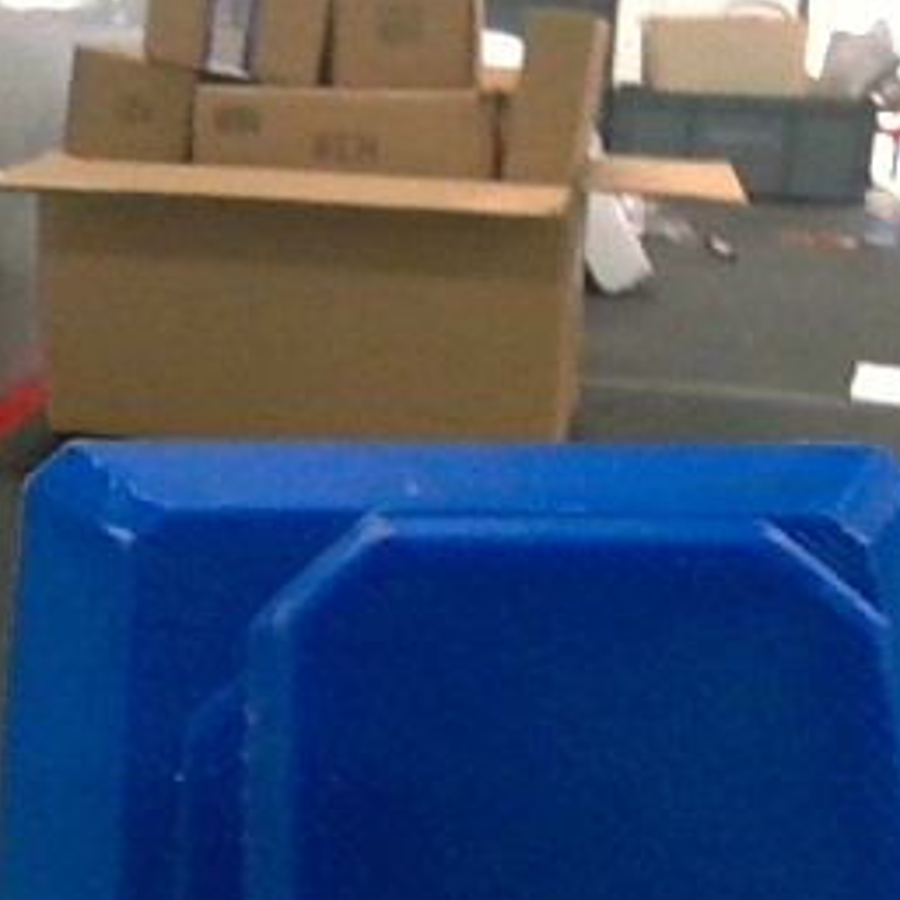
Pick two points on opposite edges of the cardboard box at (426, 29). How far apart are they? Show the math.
Physical size ≈ 12.1 cm
Edge pixels: (334, 29), (478, 29)
Size in pixels = 478 - 334 = 144 px
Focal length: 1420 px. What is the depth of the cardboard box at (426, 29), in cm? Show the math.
Depth = focal length × physical size / size in pixels = 1420 × 12.1 / 144 = 119.3 cm
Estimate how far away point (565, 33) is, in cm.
112.5
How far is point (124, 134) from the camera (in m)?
1.25
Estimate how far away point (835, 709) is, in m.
0.07
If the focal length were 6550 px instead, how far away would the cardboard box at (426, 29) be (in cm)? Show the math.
Depth = focal length × physical size / size in pixels = 6550 × 12.1 / 144 = 550.4 cm
